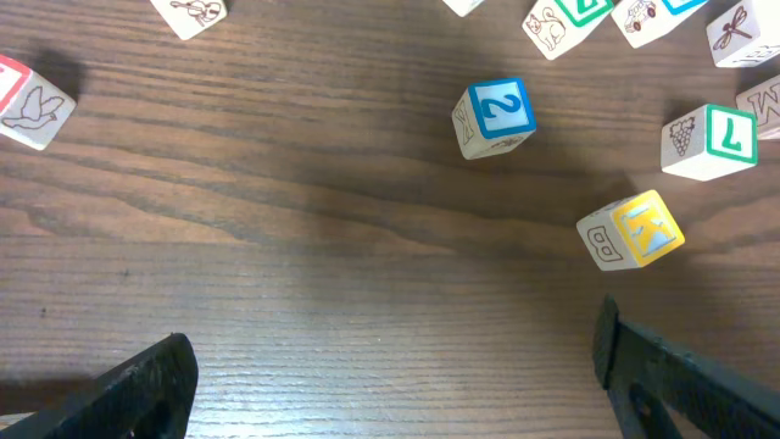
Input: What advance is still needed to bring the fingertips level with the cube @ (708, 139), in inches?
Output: about 5.3 inches
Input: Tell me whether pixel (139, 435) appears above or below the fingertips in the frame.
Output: below
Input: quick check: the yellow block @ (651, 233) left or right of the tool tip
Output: right
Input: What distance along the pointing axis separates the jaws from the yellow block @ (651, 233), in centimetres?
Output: about 9.9 centimetres
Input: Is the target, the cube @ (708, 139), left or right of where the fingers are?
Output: right
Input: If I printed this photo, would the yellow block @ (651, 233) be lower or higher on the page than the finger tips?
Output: higher
